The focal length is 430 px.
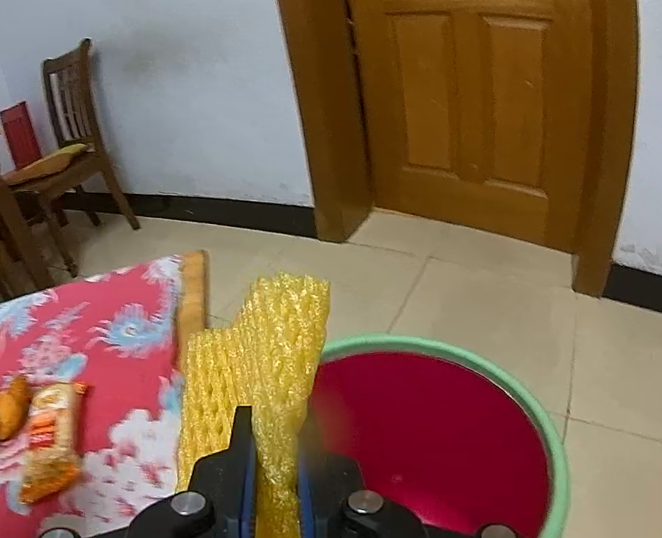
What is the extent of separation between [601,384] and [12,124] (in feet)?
9.03

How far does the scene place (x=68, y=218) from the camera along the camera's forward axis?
7.041 ft

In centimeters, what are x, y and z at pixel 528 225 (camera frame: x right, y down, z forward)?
(68.7, -16.0, 137.5)

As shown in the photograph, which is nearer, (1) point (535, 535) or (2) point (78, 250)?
(1) point (535, 535)

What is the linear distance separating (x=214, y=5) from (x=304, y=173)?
66.6 centimetres

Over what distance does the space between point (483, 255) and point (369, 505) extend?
1.39 m

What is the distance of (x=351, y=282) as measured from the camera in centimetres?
132.4

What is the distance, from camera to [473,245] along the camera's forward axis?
1411mm

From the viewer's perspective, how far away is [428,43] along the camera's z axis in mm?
1228

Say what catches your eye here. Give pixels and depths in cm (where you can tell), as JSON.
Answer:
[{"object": "red basin", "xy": [426, 447], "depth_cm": 38.1}, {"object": "yellow foam net", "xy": [254, 385]}]

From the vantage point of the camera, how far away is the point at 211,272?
4.799 feet

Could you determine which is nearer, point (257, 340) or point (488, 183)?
point (257, 340)

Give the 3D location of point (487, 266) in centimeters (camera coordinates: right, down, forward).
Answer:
(50.3, -1.4, 131.0)

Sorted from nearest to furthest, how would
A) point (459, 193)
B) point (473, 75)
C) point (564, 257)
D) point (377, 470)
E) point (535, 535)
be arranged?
1. point (535, 535)
2. point (377, 470)
3. point (473, 75)
4. point (564, 257)
5. point (459, 193)

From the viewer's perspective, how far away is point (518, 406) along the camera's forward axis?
0.28m

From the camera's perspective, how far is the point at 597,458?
0.72 m

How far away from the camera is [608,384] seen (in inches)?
34.34

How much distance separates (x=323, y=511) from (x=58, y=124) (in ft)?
7.18
